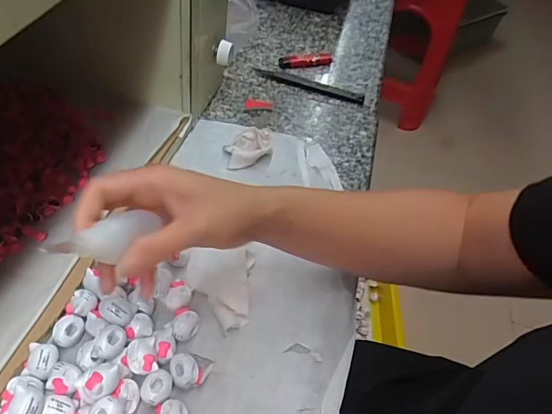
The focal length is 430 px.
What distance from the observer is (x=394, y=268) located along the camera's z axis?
1.197 feet

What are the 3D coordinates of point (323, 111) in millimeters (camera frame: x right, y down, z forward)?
(60, -126, 601)

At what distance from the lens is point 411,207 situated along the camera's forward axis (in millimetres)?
367

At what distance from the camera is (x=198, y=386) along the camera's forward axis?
0.302 m

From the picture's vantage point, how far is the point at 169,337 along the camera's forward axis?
0.309 m

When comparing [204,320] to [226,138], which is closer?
[204,320]

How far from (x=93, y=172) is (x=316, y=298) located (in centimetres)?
24.9

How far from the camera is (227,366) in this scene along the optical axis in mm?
319

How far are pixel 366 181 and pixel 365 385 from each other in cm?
22.4

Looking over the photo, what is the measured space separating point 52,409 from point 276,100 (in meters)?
0.460

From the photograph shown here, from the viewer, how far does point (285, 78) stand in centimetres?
63.6

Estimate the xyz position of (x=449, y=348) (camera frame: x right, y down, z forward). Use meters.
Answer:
(0.199, 0.166, 0.515)

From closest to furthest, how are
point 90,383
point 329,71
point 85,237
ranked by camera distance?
point 85,237 < point 90,383 < point 329,71

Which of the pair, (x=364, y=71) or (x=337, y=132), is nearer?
(x=337, y=132)

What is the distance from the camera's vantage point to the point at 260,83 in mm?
620

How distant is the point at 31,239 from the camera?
0.348m

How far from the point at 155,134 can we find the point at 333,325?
275mm

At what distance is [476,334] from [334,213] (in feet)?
0.961

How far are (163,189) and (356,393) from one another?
306 mm

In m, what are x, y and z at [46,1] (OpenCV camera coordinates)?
(-0.116, -0.103, 0.212)

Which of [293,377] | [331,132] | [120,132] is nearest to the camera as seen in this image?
[293,377]

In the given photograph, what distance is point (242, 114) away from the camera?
21.92 inches

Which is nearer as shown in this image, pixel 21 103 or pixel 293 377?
pixel 293 377
